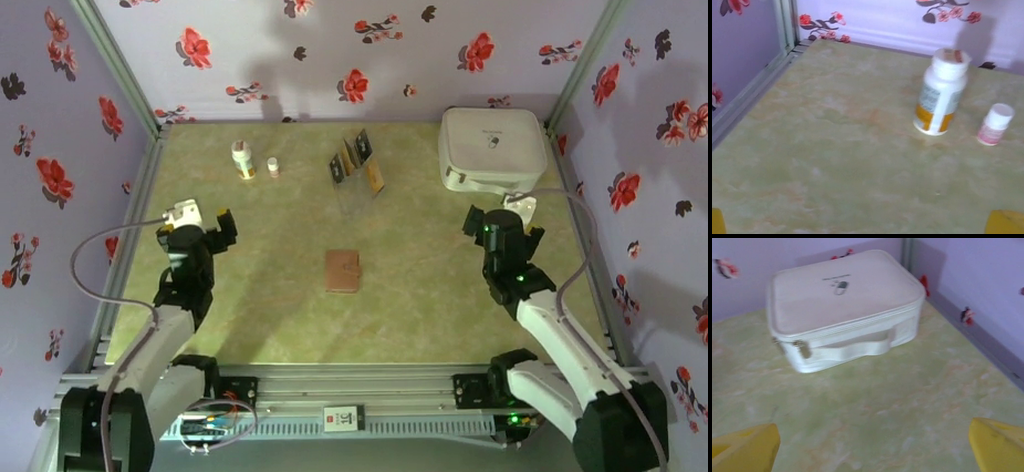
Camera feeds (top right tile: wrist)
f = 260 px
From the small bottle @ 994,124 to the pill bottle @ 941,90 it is 8.3 centimeters.
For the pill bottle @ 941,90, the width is 4.6 centimeters.
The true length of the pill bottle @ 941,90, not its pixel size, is 11.2 centimeters.
